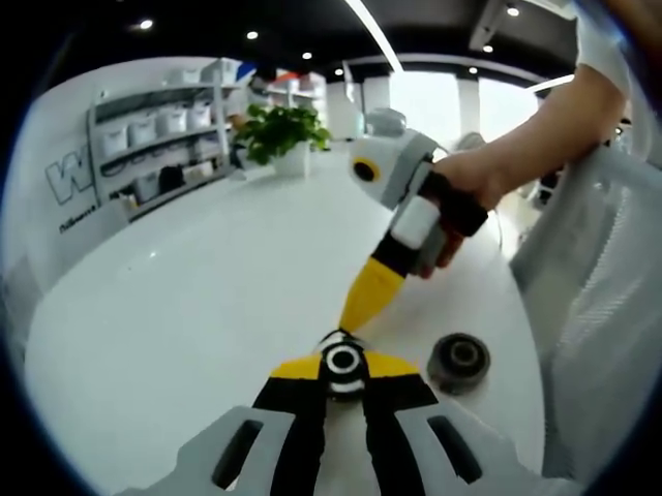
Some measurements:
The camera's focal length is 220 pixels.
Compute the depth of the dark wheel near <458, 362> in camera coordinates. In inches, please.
Around 4.2 inches.

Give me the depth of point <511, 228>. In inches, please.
Around 72.6 inches.

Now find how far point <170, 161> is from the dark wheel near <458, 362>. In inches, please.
Around 117.1 inches.

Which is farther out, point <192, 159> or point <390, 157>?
Point <192, 159>.

